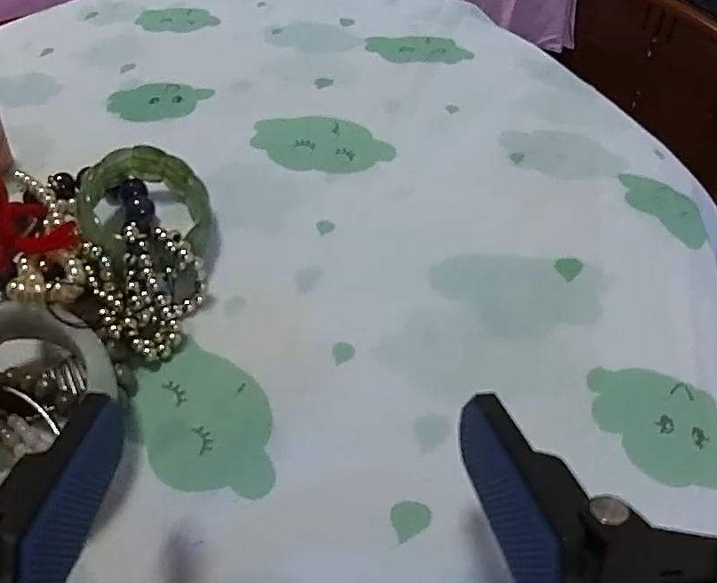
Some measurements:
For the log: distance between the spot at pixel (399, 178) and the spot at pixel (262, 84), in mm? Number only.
113
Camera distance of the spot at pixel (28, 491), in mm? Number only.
73
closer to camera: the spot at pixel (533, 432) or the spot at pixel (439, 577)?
spot at pixel (439, 577)
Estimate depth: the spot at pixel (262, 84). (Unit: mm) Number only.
296
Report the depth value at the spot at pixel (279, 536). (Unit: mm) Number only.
138
